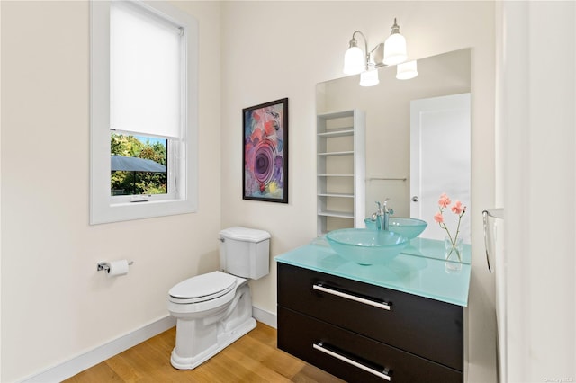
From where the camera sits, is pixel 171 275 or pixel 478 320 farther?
pixel 171 275

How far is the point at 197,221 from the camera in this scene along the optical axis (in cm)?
239

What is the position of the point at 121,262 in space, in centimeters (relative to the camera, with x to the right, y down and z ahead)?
(-113, 48, 184)

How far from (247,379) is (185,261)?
106 centimetres

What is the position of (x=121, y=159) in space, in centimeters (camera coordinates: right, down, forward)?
(-124, -24, 202)

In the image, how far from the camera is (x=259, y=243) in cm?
210

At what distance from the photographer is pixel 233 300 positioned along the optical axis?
6.91 ft

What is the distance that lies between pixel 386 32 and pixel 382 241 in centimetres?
123

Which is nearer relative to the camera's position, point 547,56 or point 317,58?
point 547,56

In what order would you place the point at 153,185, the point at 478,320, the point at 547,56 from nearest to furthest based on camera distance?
the point at 547,56 → the point at 478,320 → the point at 153,185

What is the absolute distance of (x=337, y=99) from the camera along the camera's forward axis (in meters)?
1.79

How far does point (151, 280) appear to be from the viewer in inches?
82.4

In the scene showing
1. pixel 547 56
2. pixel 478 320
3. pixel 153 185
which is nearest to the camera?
pixel 547 56

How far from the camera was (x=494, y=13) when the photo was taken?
1264mm

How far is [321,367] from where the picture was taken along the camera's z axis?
1380 mm

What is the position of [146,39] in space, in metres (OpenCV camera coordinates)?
(-1.09, -1.17, 2.09)

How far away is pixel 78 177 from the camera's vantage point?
1.72 metres

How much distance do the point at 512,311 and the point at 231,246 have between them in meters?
2.01

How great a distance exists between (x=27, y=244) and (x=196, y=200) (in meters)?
1.10

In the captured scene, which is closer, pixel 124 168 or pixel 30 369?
pixel 30 369

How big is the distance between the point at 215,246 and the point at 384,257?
172 centimetres

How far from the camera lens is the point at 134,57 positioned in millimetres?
2033

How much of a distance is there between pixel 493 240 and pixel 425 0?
1.30 meters
